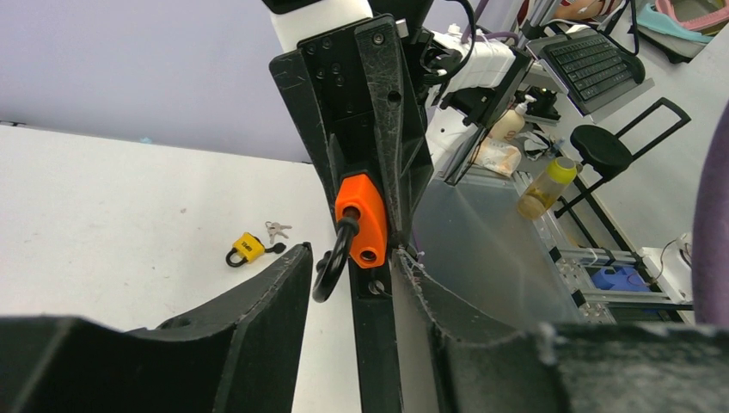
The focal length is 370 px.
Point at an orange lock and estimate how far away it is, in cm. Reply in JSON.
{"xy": [358, 195], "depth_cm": 17.8}
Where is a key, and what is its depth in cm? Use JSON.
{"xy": [274, 228], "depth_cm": 73.6}
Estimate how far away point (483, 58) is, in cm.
44.8
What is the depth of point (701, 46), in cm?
194.5
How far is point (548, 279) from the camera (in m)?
0.85
